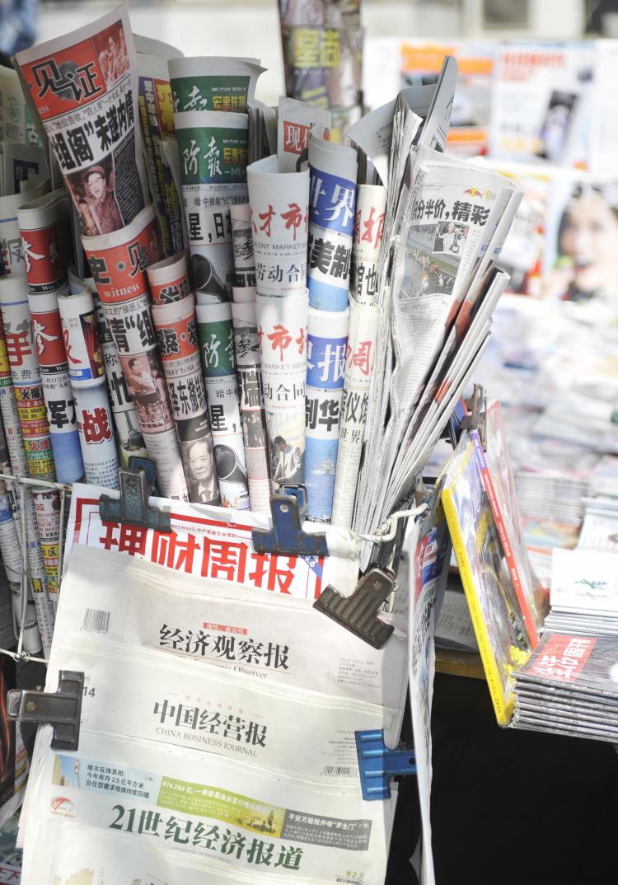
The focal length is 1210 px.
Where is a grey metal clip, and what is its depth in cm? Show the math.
Location: (52, 709)
Edge pixels: (7, 701), (81, 714)
Size in pixels = √((81 − 7)² + (714 − 701)²) = 75 px
Physical size ≈ 7.1 cm
Distance = focal length × physical size ÷ size in pixels = 1210 × 7.1 ÷ 75 = 114.5 cm
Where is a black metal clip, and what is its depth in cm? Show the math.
Location: (361, 606)
Edge pixels: (337, 623), (393, 578)
Size in pixels = √((393 − 337)² + (623 − 578)²) = 72 px
Physical size ≈ 6.5 cm
Distance = focal length × physical size ÷ size in pixels = 1210 × 6.5 ÷ 72 = 109.2 cm
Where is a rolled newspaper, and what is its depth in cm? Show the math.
Location: (138, 338)
Edge pixels: (117, 231), (173, 498)
Size in pixels = √((173 − 117)² + (498 − 231)²) = 273 px
Physical size ≈ 24.6 cm
Distance = focal length × physical size ÷ size in pixels = 1210 × 24.6 ÷ 273 = 109.0 cm
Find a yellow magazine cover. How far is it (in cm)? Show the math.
Location: (484, 576)
Edge pixels: (463, 435), (508, 719)
Size in pixels = √((508 − 463)² + (719 − 435)²) = 288 px
Physical size ≈ 28.8 cm
Distance = focal length × physical size ÷ size in pixels = 1210 × 28.8 ÷ 288 = 121.0 cm
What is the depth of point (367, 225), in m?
1.083
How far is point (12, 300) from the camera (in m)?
1.137
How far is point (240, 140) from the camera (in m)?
1.088
